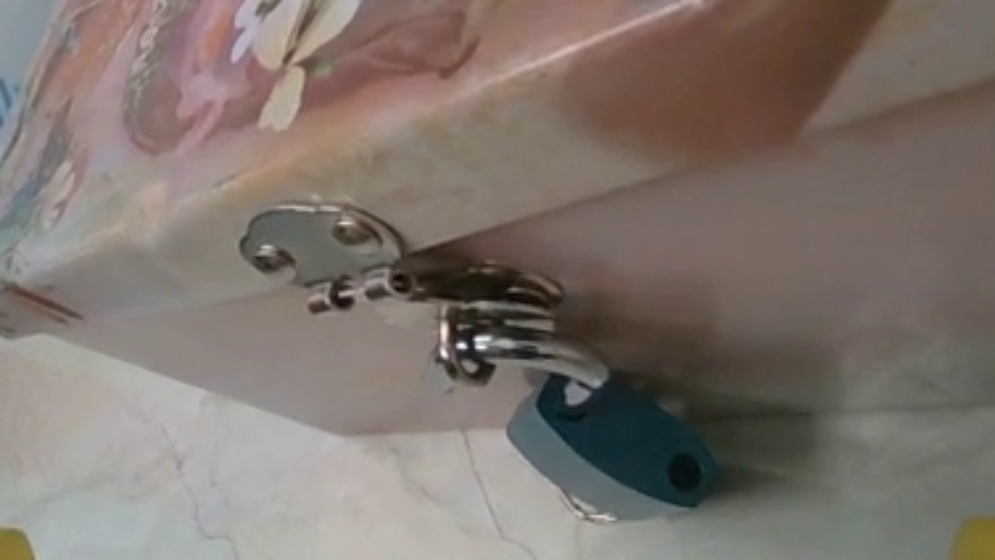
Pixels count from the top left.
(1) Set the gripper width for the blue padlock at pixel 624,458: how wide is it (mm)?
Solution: 18 mm
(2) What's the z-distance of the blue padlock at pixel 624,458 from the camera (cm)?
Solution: 13.8 cm
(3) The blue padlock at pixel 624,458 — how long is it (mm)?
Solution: 26 mm
